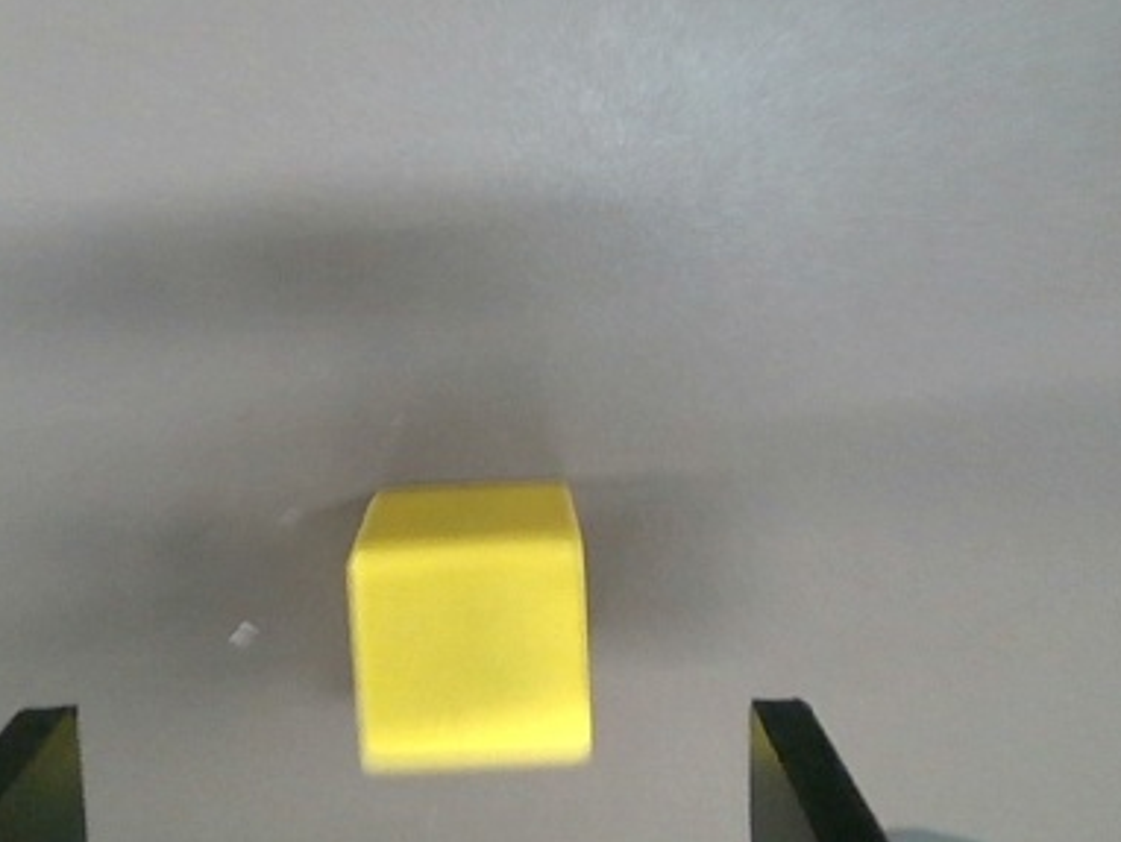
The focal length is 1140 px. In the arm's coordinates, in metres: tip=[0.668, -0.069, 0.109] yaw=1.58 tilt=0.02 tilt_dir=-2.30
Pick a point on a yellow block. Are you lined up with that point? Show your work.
Yellow block: pixel (468, 591)
Spot straight below the gripper: (438, 585)
Offset right in the picture ≈ 0.006 m
Offset up in the picture ≈ -0.001 m
Picture right, in the arm's axes = (cos(yaw), sin(yaw)) = (cos(1.58), sin(1.58)) = (-0.009, 1.000)
Picture up, in the arm's axes = (-sin(yaw), cos(yaw)) = (-1.000, -0.009)
Move = offset right * picture right + offset up * picture up = 0.006 * (-0.009, 1.000) + (-0.001) * (-1.000, -0.009) = (0.001, 0.006) m
New position = tip + move = (0.668, -0.069) + (0.001, 0.006) = (0.669, -0.063) m
Length of the move = sqrt(0.001^2 + 0.006^2) = 0.006 m
Lined up (within 0.02 m)? 0.006 < 0.02, so yes
